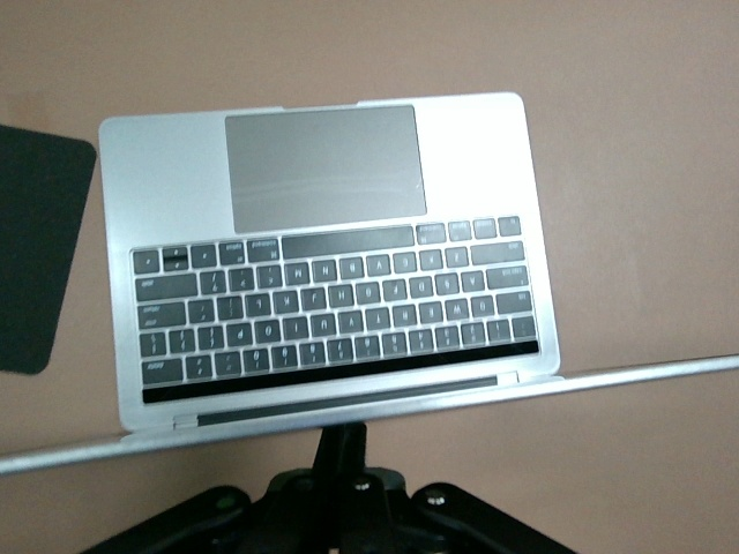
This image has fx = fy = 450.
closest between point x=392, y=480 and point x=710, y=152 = point x=392, y=480
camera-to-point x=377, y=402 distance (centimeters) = 31
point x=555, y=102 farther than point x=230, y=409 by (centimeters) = 5
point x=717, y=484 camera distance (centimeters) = 33
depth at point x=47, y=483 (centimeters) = 29
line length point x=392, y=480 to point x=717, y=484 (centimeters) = 33
